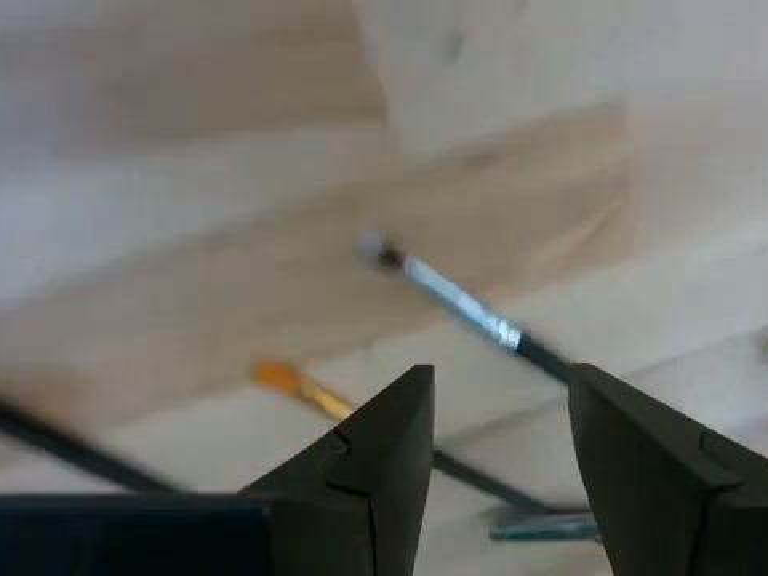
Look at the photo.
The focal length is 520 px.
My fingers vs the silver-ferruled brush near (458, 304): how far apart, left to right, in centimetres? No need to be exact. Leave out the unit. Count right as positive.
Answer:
-1
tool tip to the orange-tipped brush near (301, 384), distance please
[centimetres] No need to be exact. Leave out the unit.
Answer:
6
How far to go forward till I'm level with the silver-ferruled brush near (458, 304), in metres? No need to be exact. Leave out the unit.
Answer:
0.03
